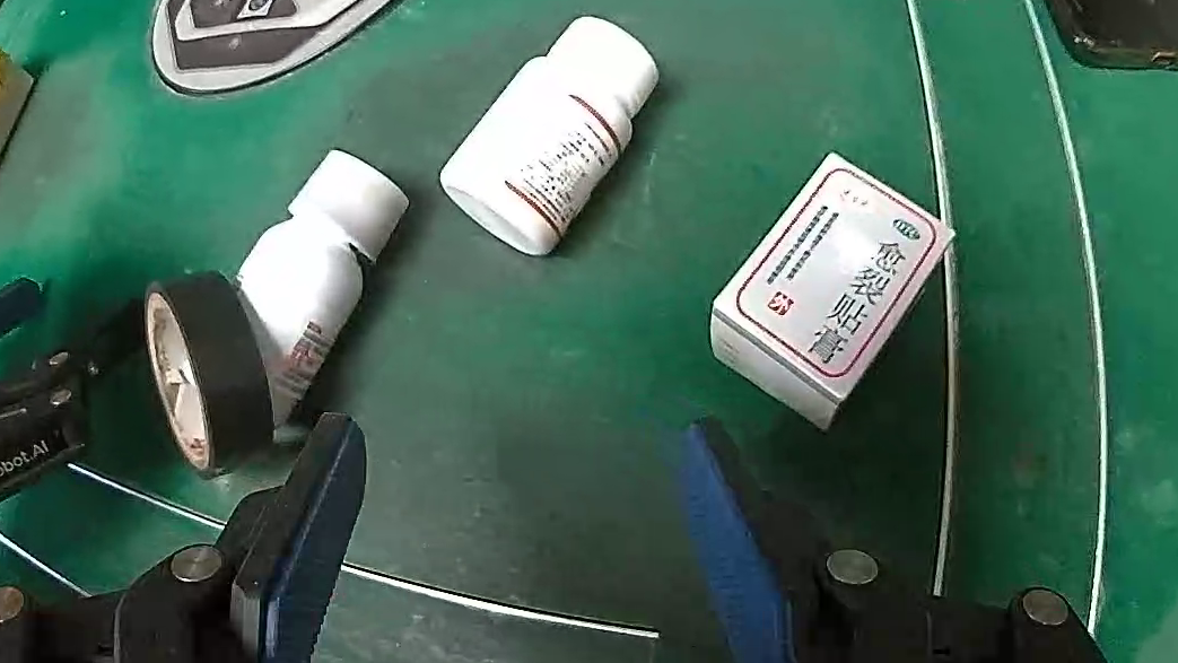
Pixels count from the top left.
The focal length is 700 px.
(1) Which side edge of the image, left or right, would the small white bottle at column 320, row 279 reach if pushed sideways along the longest route out?
a. right b. left
Solution: a
(2) If the image's left-right axis were kept as is, which side of the small white bottle at column 320, row 279 would the bigger white bottle at column 551, row 138 be on: right or left?
a. right b. left
Solution: a
